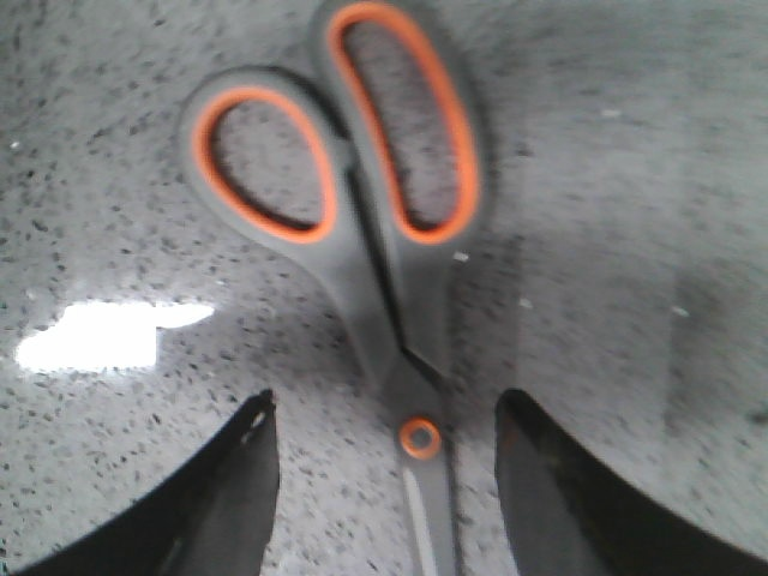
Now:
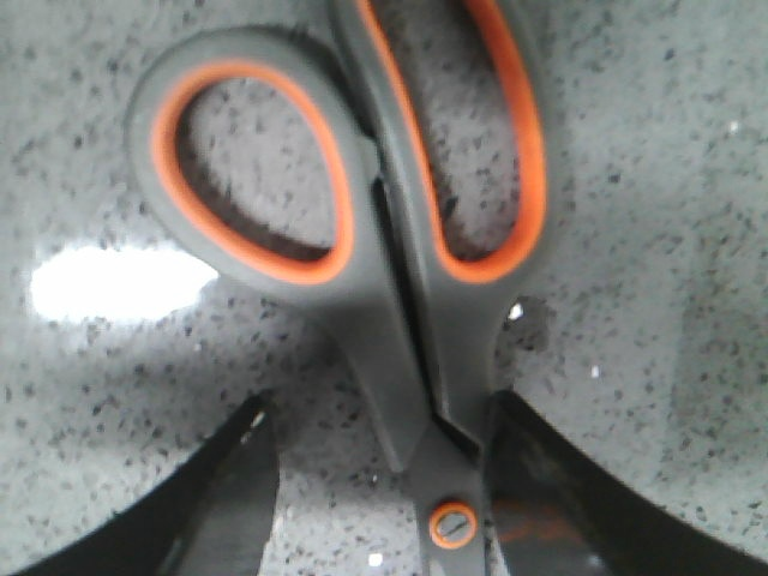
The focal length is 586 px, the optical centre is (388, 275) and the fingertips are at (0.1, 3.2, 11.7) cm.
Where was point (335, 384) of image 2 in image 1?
[325, 313]
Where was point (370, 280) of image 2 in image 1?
[348, 241]
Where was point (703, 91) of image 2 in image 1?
[587, 88]
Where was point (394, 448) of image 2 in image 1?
[371, 369]
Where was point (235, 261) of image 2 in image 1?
[251, 225]
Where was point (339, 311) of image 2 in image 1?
[325, 263]
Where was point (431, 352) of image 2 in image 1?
[397, 294]
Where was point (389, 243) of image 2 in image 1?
[361, 215]
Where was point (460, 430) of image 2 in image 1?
[423, 360]
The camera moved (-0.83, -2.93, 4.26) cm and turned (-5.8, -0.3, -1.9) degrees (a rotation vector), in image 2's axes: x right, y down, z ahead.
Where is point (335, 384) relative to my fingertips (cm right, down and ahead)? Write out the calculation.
In image 1: (325, 313)
Lens distortion: small
Without the rotation = (325, 313) rotated by (5.8, 0.3, 1.9) degrees = (328, 252)
Disparity in y = 252 - 384 = -132 px
Pixels from centre = 252 - 275 = -23 px
Depth = (focal length * move down - pixels from centre * move ahead) / disparity = (586 * (-2.93) - (-23) * 4.26) / (-132) = (-1716.98 - (-97.98)) / (-132) = -1619 / (-132) = 12.3 cm
Right of the camera = (x - centre x) * depth / focal length = (335 - 388) * 12.3 / 586 = -1.1 cm
Down from the camera = (y - centre y) * depth / focal length = (384 - 275) * 12.3 / 586 = 2.3 cm
From the fingertips = (right, down, depth) - fingertips = (-1.1, 2.3, 12.3) - (0.1, 3.2, 11.7) = (-1.2, -0.9, 0.6) cm
Between the fingers? maybe
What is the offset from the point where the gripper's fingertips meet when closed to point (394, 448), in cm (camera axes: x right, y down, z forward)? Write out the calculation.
In image 1: (371, 369)
Lens distortion: small
Without the rotation = (371, 369) rotated by (5.8, 0.3, 1.9) degrees = (372, 308)
Disparity in y = 308 - 448 = -140 px
Pixels from centre = 308 - 275 = 33 px
Depth = (focal length * move down - pixels from centre * move ahead) / disparity = (586 * (-2.93) - 33 * 4.26) / (-140) = (-1716.98 - 140.58) / (-140) = -1857.56 / (-140) = 13.3 cm
Right of the camera = (x - centre x) * depth / focal length = (394 - 388) * 13.3 / 586 = 0.1 cm
Down from the camera = (y - centre y) * depth / focal length = (448 - 275) * 13.3 / 586 = 3.9 cm
From the fingertips = (right, down, depth) - fingertips = (0.1, 3.9, 13.3) - (0.1, 3.2, 11.7) = (0.0, 0.7, 1.6) cm
Between the fingers? maybe
